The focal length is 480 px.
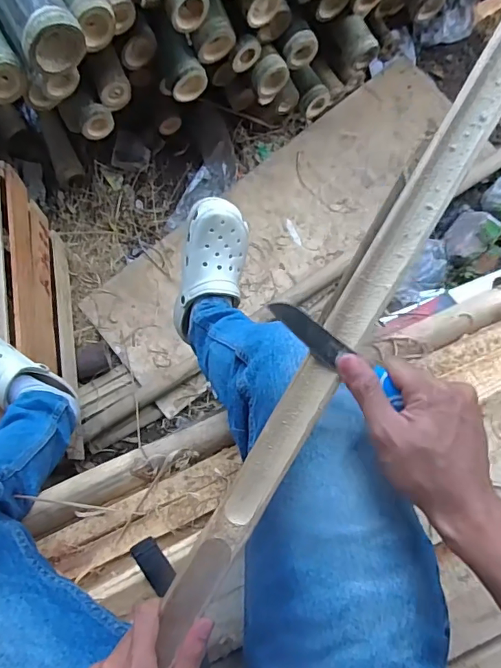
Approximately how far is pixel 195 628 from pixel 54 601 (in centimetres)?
13.1

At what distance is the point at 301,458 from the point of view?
0.367m

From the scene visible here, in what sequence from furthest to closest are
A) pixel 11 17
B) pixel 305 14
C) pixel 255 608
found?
pixel 305 14, pixel 11 17, pixel 255 608

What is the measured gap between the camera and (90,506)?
510 mm

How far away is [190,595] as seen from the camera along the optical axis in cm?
32.7

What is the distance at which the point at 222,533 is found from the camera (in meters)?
0.332

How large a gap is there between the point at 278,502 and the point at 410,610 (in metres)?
0.120

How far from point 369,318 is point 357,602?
20.5 centimetres

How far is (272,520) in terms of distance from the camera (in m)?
0.367

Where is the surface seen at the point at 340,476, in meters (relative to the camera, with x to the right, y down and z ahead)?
(0.066, 0.112, 0.358)

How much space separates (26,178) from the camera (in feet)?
4.176

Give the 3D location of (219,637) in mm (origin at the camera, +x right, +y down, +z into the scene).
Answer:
(-30, 286, 408)

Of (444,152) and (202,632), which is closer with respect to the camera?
(202,632)

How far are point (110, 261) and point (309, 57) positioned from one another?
0.670 m

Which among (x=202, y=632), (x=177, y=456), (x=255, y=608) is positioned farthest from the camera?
(x=177, y=456)

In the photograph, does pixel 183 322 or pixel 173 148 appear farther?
pixel 173 148

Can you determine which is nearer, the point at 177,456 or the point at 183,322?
the point at 177,456

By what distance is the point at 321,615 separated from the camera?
1.081 feet

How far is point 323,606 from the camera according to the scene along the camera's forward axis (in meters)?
0.331

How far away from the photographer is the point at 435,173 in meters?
0.363

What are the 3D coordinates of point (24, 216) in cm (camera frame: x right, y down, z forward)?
(-48.9, -23.9, 100.2)

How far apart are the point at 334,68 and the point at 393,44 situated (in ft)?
0.694

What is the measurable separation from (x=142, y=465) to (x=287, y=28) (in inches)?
39.91
